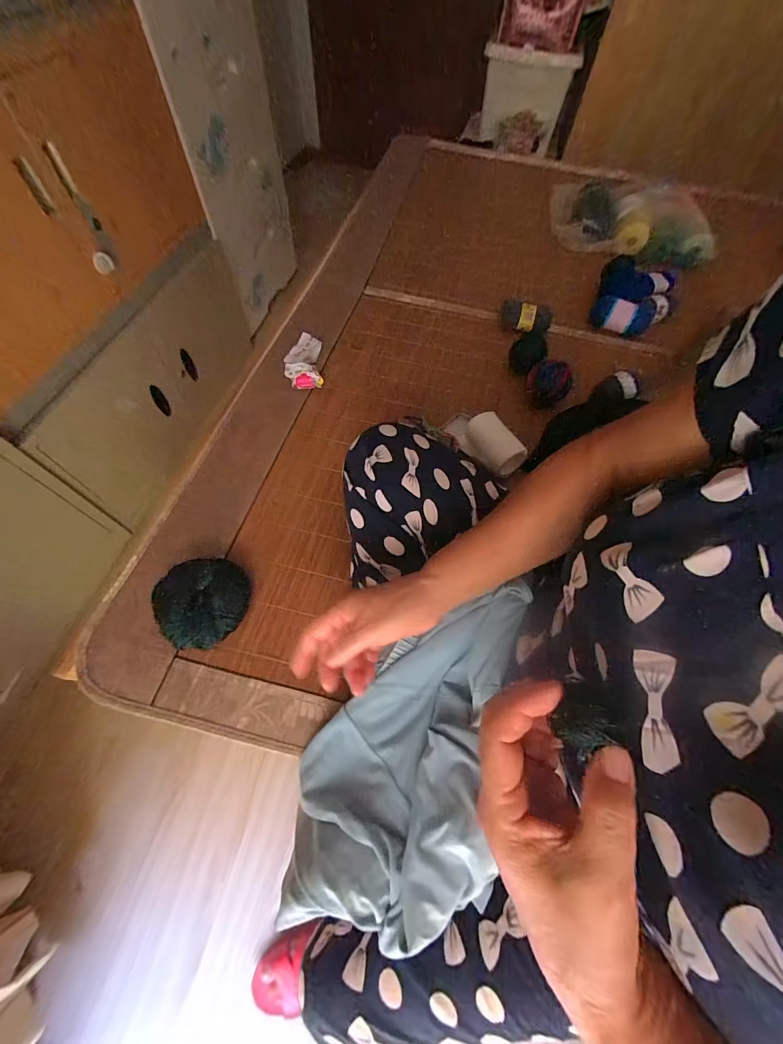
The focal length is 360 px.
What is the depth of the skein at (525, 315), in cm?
76.5
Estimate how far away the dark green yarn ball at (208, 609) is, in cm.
46.4
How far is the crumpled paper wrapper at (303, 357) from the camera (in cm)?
66.3
